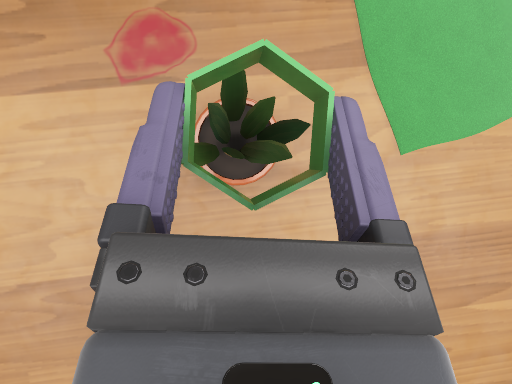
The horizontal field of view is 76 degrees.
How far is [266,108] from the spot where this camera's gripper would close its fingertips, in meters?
0.077

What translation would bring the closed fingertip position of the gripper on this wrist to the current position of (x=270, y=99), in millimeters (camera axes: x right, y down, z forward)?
(8, -19, 59)

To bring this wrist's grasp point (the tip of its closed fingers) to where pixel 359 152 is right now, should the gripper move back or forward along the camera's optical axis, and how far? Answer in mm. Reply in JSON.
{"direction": "back", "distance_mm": 21}

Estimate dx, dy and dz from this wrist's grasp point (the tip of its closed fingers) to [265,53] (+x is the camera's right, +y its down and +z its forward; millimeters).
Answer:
(3, -18, -6)

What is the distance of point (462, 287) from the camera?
433mm

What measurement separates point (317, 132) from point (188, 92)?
0.167 feet

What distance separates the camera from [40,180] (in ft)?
1.222

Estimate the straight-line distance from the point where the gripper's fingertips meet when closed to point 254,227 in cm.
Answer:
28.4

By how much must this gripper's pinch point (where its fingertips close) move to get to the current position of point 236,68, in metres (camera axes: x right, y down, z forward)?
(-0.008, -0.014, 0.000)

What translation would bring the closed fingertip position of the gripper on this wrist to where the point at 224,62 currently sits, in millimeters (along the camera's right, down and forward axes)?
(-11, -12, -13)

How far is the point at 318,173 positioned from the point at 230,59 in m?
0.050

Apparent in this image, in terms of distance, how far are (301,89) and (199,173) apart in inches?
2.12

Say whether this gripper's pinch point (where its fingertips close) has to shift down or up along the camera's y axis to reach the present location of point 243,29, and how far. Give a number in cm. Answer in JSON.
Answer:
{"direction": "up", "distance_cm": 15.4}

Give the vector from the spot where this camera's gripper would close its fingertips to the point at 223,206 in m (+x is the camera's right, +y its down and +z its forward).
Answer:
(-0.039, 0.050, 0.268)

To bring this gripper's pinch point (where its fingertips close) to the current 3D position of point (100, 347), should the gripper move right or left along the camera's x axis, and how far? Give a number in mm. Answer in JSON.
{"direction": "left", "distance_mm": 27}

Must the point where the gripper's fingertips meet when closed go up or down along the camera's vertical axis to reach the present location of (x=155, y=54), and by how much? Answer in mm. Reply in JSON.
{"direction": "up", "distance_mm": 122}

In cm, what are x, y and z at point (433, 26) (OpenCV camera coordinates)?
(21.5, -20.0, 39.9)

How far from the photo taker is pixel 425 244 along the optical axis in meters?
0.423

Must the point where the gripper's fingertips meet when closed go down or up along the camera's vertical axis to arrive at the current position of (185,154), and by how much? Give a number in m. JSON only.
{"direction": "down", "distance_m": 0.020}

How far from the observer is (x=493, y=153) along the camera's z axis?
421 millimetres
